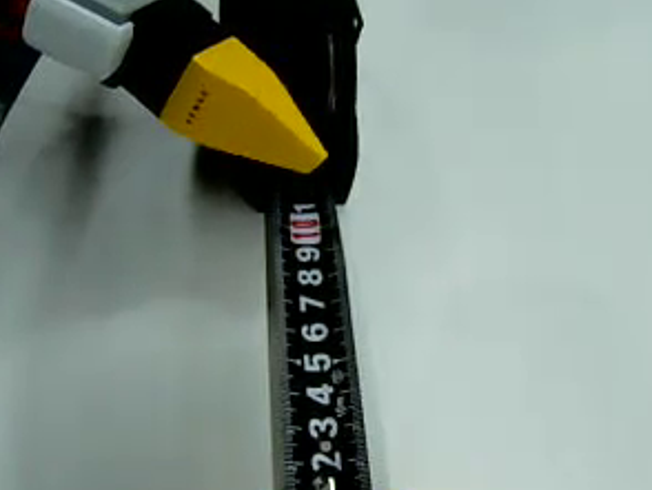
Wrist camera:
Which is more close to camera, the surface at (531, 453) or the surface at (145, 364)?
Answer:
surface at (531, 453)
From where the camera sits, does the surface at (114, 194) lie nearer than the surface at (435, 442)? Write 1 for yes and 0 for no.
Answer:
0
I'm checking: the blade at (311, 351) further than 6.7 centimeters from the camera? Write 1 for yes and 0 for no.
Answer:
1
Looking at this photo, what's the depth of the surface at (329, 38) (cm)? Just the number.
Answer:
15.5
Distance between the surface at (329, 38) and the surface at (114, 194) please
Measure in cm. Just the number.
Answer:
11.5
